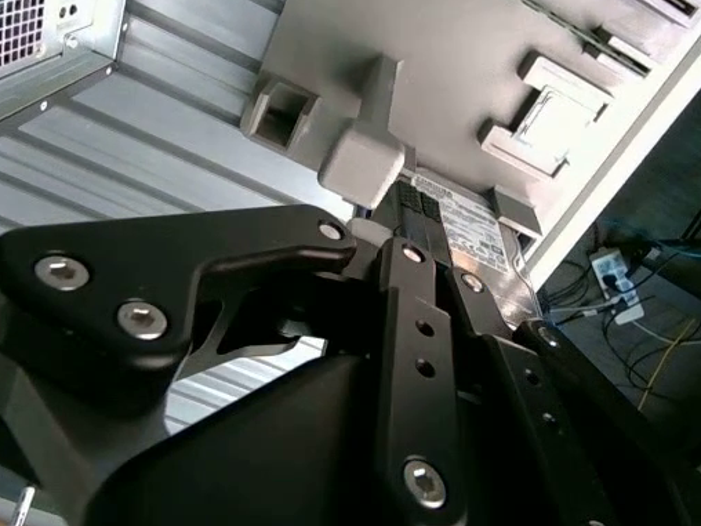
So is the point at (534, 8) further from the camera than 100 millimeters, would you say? yes
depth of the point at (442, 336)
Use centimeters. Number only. 9.5
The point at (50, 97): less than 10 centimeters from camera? no
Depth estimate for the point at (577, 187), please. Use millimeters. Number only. 371
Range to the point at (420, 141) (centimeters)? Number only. 35.7
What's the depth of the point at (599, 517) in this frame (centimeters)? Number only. 6.9
